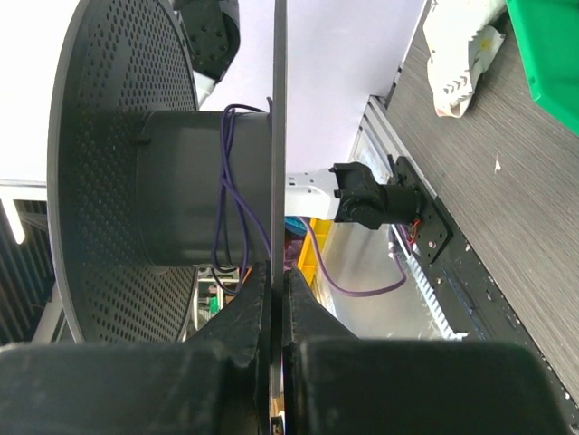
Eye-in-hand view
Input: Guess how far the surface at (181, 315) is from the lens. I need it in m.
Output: Roughly 0.213 m.
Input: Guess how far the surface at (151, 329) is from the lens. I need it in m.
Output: Roughly 0.178 m.
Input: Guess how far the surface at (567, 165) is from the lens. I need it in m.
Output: Roughly 0.375 m.
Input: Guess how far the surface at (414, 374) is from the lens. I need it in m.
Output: Roughly 0.033 m.
